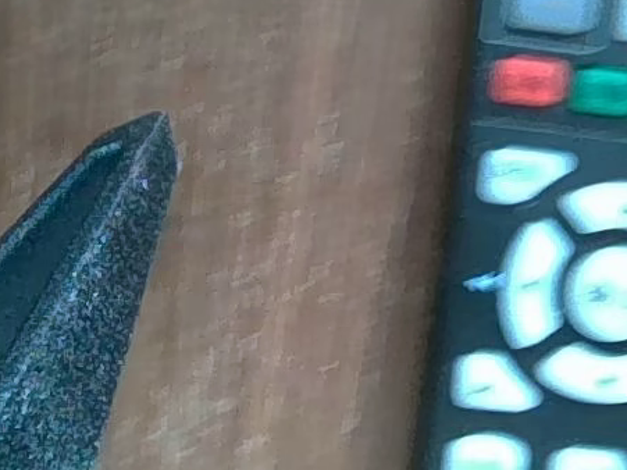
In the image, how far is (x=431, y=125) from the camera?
135 mm

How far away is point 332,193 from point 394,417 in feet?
0.123

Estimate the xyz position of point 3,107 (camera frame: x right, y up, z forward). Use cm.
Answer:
(-4.5, 1.9, 14.2)

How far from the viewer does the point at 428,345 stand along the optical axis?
0.461 feet

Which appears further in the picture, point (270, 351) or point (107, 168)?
point (270, 351)

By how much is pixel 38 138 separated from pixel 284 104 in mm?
37

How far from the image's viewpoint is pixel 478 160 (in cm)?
12.7

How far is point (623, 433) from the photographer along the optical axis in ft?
0.432

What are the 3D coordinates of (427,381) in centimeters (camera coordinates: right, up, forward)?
(1.8, -2.3, 14.1)

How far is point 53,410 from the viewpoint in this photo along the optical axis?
9.1 centimetres

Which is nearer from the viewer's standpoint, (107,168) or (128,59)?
(107,168)

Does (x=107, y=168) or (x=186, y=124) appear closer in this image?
(x=107, y=168)

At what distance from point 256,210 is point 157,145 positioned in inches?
1.06

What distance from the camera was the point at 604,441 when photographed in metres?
0.132

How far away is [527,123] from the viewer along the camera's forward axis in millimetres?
124

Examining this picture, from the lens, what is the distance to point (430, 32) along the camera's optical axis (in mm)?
132

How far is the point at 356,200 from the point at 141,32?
0.040 m

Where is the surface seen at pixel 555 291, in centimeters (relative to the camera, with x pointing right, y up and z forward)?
(3.5, -0.8, 12.9)

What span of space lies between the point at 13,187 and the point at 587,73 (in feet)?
0.286

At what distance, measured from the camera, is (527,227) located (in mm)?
127

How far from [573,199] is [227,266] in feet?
0.177
